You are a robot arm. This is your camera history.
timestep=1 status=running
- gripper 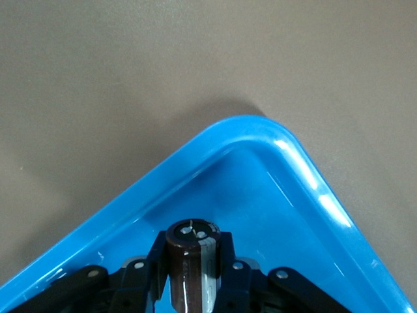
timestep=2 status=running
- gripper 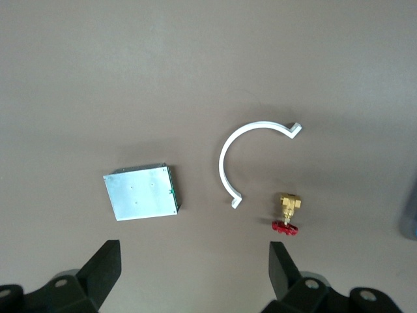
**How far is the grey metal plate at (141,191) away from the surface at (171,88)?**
approx. 205 mm

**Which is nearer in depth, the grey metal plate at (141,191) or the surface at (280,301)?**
the surface at (280,301)

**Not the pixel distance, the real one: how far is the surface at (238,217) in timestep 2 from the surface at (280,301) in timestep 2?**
approx. 447 mm

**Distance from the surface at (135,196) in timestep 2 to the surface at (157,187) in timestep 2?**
approx. 50 mm

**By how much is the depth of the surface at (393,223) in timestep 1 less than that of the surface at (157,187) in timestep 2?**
302 mm

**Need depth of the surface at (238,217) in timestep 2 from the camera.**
approx. 527 mm

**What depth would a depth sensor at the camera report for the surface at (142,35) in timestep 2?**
approx. 445 mm

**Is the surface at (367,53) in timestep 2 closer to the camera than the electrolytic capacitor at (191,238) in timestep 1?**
no

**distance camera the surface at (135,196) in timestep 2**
approx. 492 mm

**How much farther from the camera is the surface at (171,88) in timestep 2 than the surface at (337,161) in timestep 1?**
296 mm

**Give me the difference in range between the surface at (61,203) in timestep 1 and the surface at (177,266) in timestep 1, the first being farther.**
approx. 53 mm

